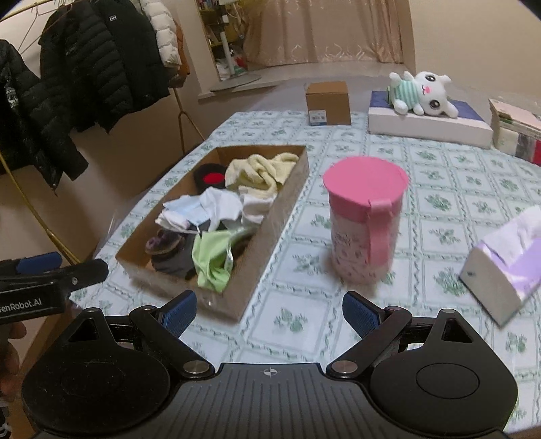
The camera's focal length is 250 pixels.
**Question:** Depth estimate for the point at (166, 241), please. Reply in plain English.
**Answer:** Roughly 35.9 cm.

**Question:** Camera-to-pink-lidded canister @ (365, 223) range? Reply in plain English.
**Answer:** Somewhere near 23.5 cm.

**Question:** How far does the camera sit from the point at (93, 63)? Reply in plain English.
**Answer:** Close to 65.3 cm.

**Question:** Compare the point at (394, 293) with the point at (343, 100): which one is closer to the camera? Reply in plain English.
**Answer:** The point at (394, 293) is nearer the lens.

**Question:** Distance of the point at (323, 194) from the lens? Reply in plain English.
**Answer:** 45.0 cm, roughly.

